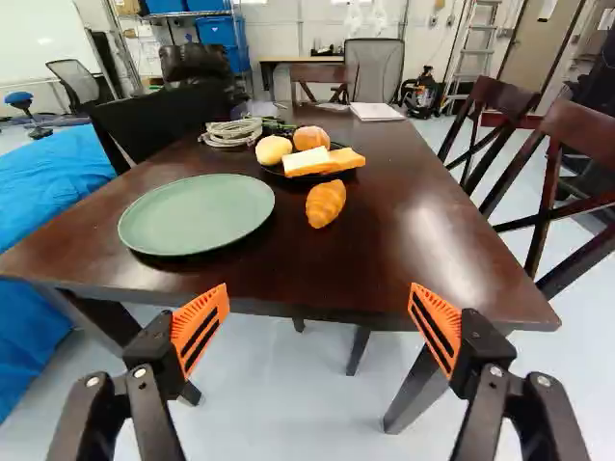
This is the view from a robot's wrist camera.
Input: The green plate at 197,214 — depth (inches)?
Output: Roughly 16.8 in.
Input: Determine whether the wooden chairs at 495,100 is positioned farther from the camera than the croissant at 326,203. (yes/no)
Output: Yes.
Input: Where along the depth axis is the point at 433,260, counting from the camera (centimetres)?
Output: Roughly 32.3 cm.
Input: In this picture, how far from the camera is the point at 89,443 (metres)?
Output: Roughly 0.079 m.
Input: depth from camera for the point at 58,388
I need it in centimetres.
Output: Roughly 82.2 cm.
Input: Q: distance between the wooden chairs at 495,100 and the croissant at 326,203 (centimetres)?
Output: Roughly 82.1 cm.
